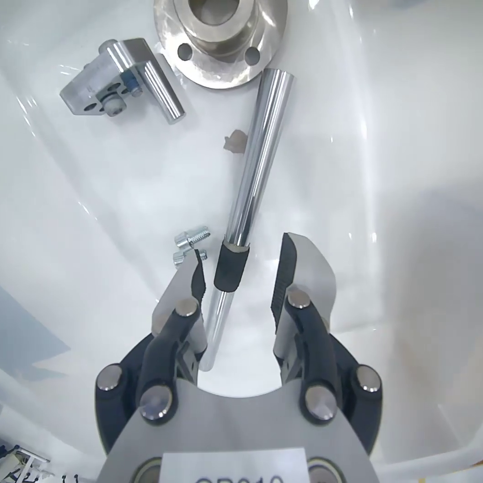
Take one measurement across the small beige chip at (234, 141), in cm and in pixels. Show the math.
Actual span ≈ 1.3 cm
Edge pixels: (233, 153), (237, 129)
Apparent span = sqrt((237 - 233)^2 + (153 - 129)^2) = 24 px
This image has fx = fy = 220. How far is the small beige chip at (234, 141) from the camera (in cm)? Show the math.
Depth = focal length * actual span / apparent span = 220 * 1.3 / 24 = 11.9 cm
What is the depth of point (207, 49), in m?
0.094
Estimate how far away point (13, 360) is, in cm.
23.8
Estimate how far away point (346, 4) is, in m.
0.089
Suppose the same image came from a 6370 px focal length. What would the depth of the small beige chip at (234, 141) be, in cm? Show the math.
Depth = focal length * actual span / apparent span = 6370 * 1.3 / 24 = 345.0 cm
